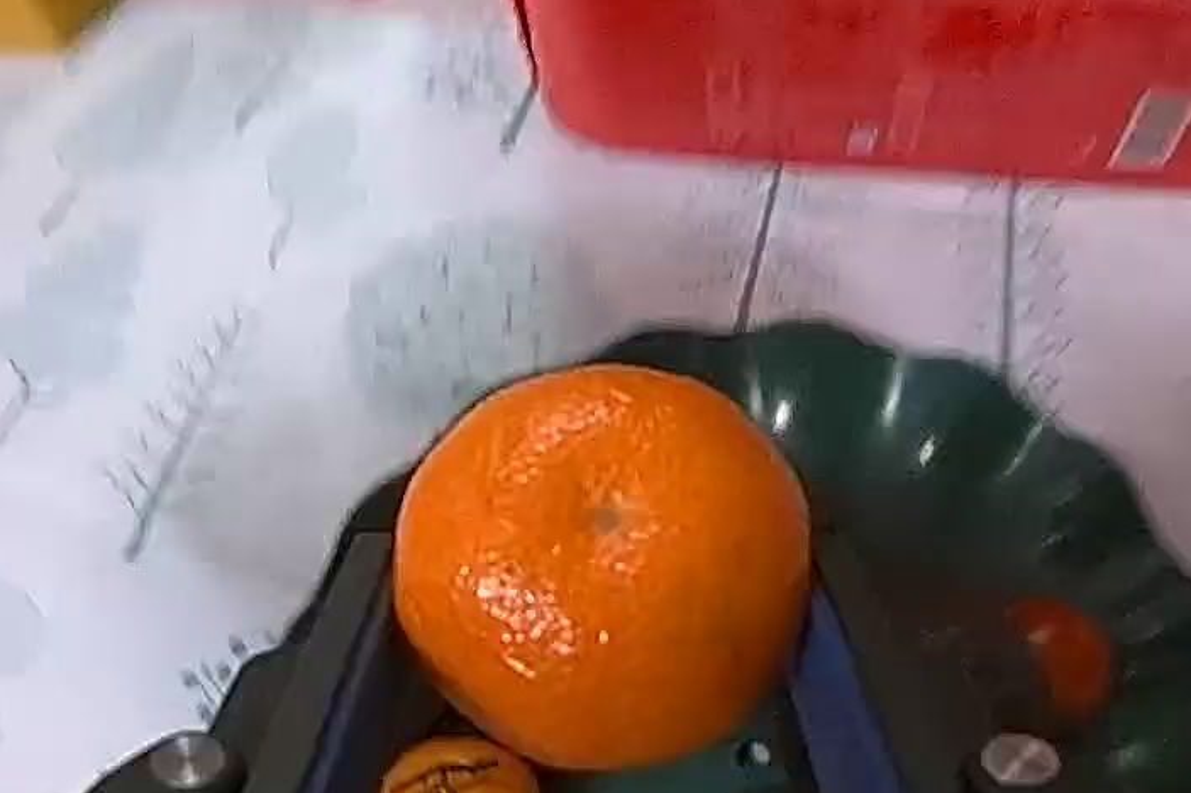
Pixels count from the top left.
the small orange at (609, 536) width across: 1.7 in
the small orange at (609, 536) depth from viewpoint: 4.0 in
